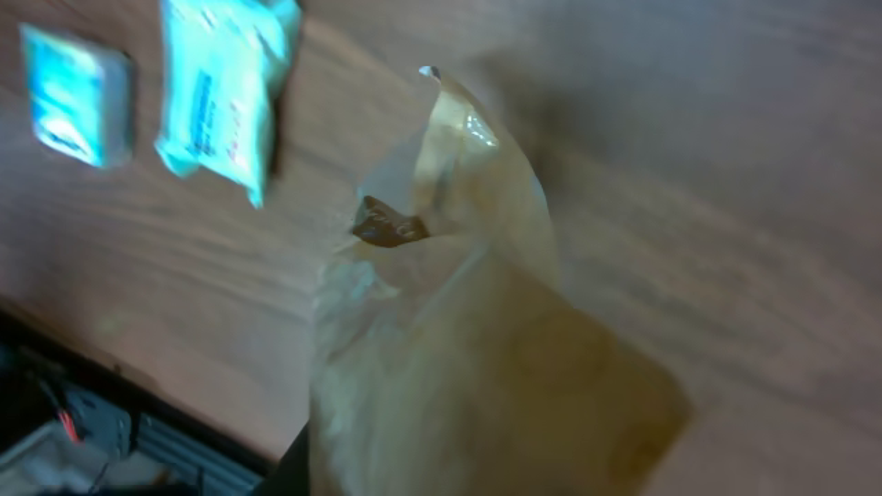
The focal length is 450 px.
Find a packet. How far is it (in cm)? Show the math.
Position in the image: (77, 70)
Opposite edges: (75, 37), (75, 157)
Span in pixels = 157 - 37 = 120 px
Real span ≈ 7.7 cm
Distance = focal length * real span / span in pixels = 450 * 7.7 / 120 = 28.9 cm
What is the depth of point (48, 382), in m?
0.405
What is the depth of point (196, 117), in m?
0.260
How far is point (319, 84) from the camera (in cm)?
26.4
